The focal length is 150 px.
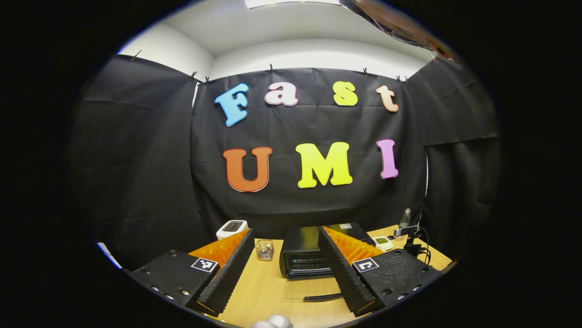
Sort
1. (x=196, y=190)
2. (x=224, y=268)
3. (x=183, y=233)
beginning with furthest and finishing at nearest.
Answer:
(x=196, y=190)
(x=183, y=233)
(x=224, y=268)

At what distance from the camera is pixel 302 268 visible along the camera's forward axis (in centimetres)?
41.9

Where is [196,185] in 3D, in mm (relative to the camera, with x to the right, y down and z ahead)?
(-592, 130, 785)

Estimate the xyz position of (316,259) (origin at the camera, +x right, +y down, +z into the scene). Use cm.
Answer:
(10.9, 42.1, 46.3)

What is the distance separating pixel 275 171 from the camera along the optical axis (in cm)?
80.0

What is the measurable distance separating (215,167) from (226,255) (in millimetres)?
822

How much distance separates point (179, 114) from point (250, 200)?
751 mm

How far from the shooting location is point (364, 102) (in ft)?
2.698

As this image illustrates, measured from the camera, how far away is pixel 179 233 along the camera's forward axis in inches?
22.35

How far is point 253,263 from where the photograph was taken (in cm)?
49.3

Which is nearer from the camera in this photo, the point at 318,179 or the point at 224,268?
the point at 224,268

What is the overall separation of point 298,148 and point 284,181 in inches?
8.80

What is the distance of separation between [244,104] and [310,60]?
0.740m

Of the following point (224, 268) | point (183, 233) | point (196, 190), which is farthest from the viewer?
point (196, 190)

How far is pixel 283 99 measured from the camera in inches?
32.96

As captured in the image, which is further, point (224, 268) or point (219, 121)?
point (219, 121)

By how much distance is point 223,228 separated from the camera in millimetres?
578

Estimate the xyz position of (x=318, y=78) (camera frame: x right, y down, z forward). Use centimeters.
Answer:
(20.9, -71.0, 83.3)

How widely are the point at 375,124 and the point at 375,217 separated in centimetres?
69.3

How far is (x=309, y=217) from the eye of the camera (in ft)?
2.526

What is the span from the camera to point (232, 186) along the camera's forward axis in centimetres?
79.7

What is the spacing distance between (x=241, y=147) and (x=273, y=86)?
1.700 ft

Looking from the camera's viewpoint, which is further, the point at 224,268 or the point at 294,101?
the point at 294,101
